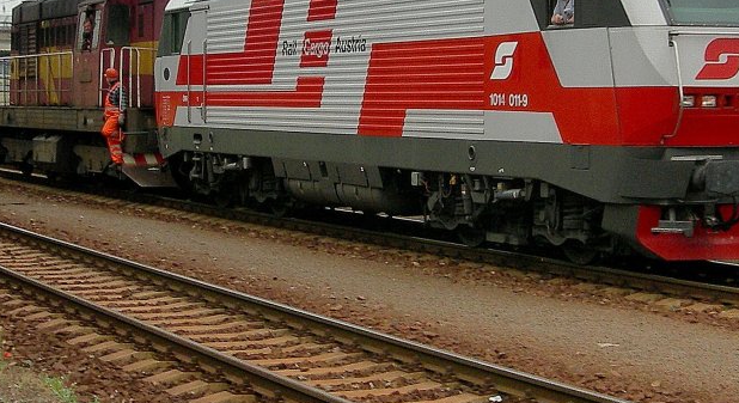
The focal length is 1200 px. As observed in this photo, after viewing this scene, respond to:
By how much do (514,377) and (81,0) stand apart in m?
16.9

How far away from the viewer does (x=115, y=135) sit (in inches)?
810

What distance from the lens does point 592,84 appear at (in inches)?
444

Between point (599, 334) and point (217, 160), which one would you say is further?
point (217, 160)

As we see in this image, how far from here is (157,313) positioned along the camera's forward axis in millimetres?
10895

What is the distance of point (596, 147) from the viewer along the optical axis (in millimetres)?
11288

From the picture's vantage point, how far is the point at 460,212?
13851 millimetres

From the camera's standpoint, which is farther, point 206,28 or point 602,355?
point 206,28

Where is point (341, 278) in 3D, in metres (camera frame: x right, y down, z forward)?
(-0.30, 0.81, 12.82)

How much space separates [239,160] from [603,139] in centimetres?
772

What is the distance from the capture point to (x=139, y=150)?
20.5m

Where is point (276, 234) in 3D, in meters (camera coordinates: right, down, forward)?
(-1.25, 0.45, 16.17)

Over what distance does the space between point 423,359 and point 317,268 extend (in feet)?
16.0

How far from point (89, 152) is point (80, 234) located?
5981 millimetres

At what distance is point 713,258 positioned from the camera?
11.2 metres

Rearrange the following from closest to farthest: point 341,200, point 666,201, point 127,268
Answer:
1. point 666,201
2. point 127,268
3. point 341,200

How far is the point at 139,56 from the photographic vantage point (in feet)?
69.2

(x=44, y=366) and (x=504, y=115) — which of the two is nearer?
(x=44, y=366)

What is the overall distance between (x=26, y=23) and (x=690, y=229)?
18.5 meters

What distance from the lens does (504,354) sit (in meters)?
9.09

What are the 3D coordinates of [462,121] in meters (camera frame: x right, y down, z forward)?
(1.01, -0.87, 13.01)

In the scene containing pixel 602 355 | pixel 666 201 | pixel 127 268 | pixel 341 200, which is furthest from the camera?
pixel 341 200

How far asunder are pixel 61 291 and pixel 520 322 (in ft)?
14.6
